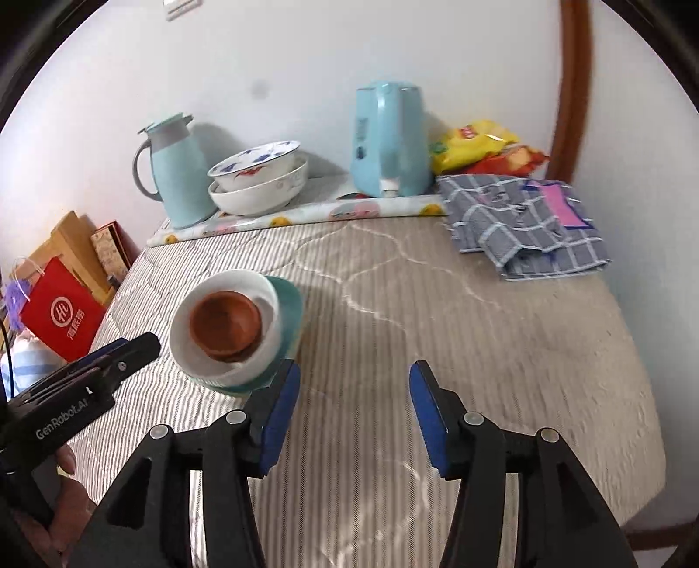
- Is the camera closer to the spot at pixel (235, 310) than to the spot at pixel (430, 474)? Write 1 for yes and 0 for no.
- 0
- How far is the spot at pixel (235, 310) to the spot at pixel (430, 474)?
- 244 mm
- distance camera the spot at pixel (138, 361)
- 119 mm
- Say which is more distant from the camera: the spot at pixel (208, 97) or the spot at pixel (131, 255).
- the spot at pixel (131, 255)
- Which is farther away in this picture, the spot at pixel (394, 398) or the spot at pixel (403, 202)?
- the spot at pixel (403, 202)
